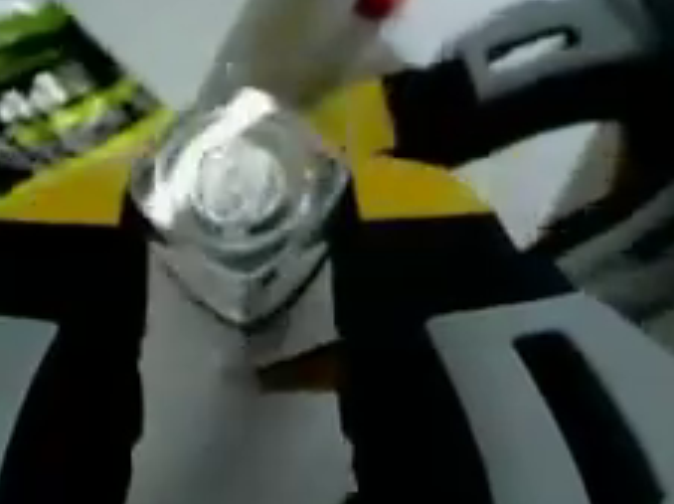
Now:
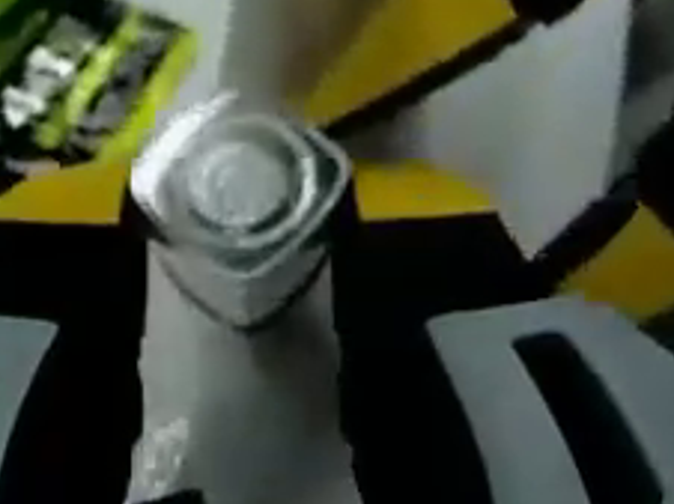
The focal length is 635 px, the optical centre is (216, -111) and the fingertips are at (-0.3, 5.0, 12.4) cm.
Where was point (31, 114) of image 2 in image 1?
[20, 116]
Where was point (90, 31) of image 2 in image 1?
[90, 78]
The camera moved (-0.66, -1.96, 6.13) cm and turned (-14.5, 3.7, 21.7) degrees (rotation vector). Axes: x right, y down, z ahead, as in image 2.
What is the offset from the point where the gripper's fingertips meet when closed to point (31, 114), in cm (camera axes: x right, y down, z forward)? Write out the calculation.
In image 1: (20, 116)
Lens distortion: too large to triangulate
Depth by eye ≈ 21.6 cm
Right of the camera ≈ -6.8 cm
Down from the camera ≈ 8.3 cm
Offset = (right, down, depth) − fingertips = (-6.8, 8.3, 21.6) − (-0.3, 5.0, 12.4) = (-6.5, 3.3, 9.2) cm
Between the fingers? no
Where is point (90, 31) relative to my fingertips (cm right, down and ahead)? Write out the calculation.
In image 1: (90, 78)
Lens distortion: too large to triangulate
Depth by eye ≈ 24.8 cm
Right of the camera ≈ -5.1 cm
Down from the camera ≈ 5.7 cm
Offset = (right, down, depth) − fingertips = (-5.1, 5.7, 24.8) − (-0.3, 5.0, 12.4) = (-4.8, 0.7, 12.4) cm
Between the fingers? no
